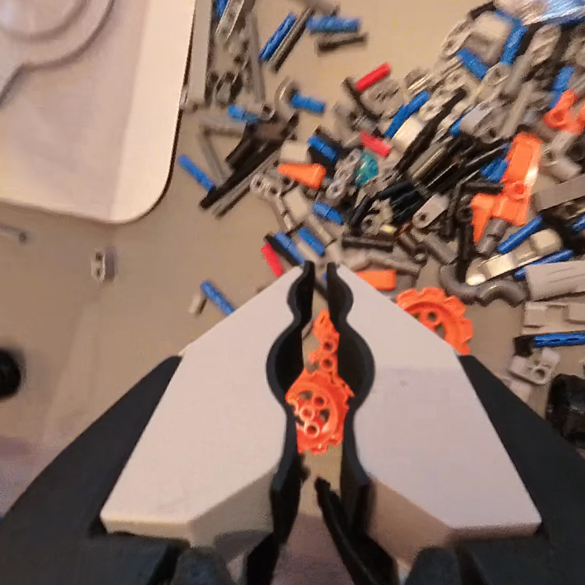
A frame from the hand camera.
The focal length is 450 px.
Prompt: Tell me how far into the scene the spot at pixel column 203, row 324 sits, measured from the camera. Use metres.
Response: 0.232 m

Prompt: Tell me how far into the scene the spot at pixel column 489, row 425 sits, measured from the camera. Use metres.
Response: 0.075 m

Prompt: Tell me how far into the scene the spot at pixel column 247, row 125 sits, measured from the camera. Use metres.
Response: 0.216 m

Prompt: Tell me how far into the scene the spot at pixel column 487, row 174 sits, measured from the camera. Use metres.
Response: 0.190 m

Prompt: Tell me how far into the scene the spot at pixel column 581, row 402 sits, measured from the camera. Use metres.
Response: 0.161 m

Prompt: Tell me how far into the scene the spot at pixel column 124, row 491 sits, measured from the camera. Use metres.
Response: 0.068 m

